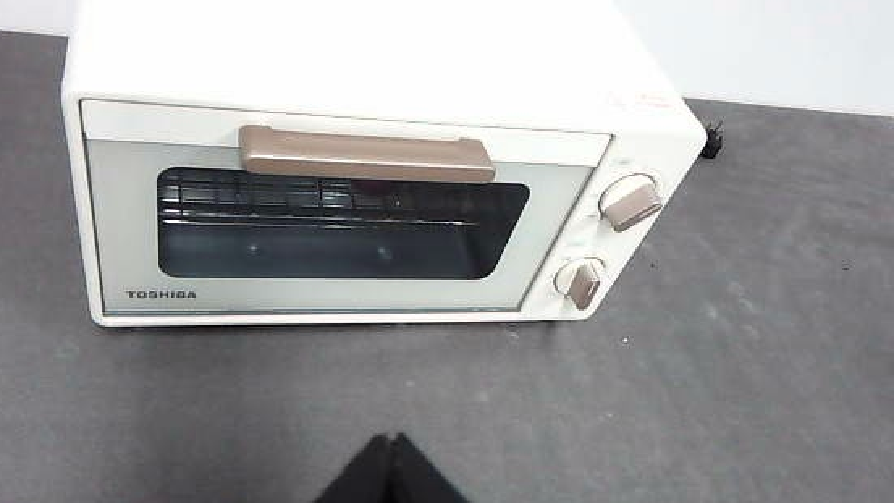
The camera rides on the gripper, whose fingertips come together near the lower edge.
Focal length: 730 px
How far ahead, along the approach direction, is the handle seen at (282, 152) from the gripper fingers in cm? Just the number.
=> 26.1
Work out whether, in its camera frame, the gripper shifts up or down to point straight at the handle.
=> up
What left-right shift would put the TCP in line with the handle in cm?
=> 5.4 left
